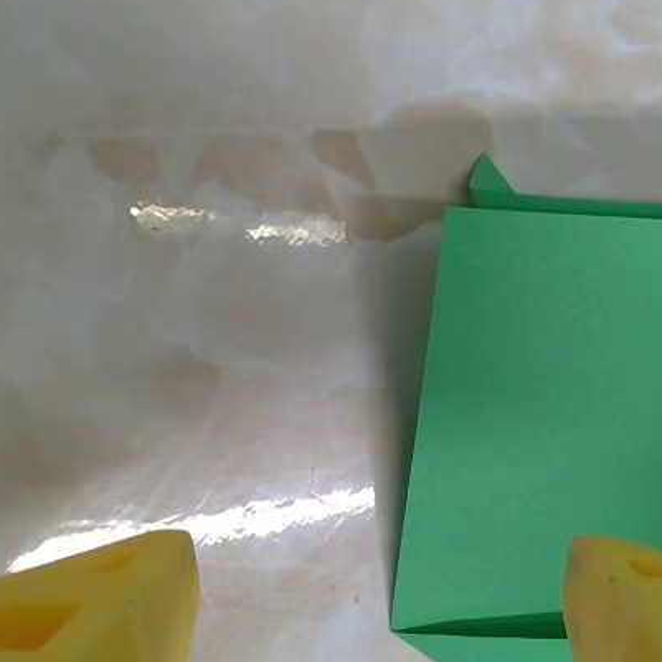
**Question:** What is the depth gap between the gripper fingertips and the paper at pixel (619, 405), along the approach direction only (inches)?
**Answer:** Estimated 2.3 in.

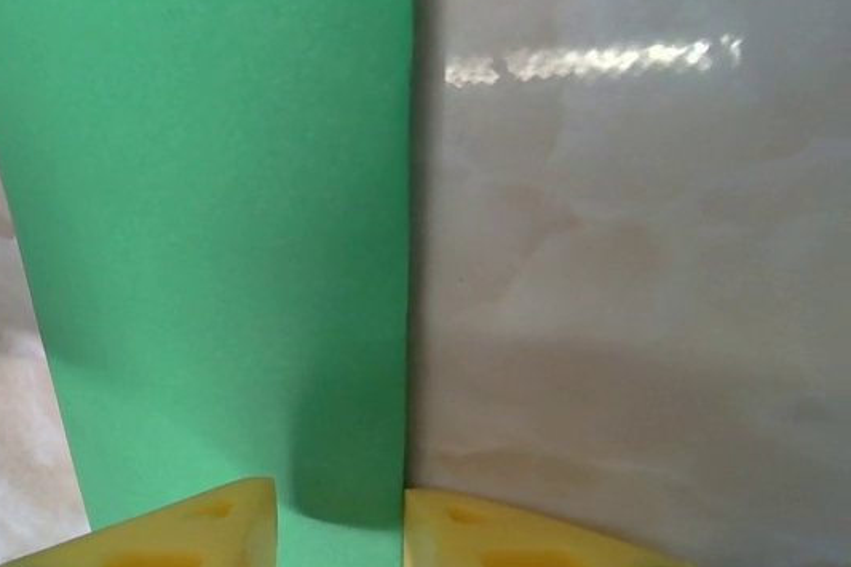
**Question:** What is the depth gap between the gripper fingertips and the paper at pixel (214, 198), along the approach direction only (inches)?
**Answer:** Estimated 0.7 in.

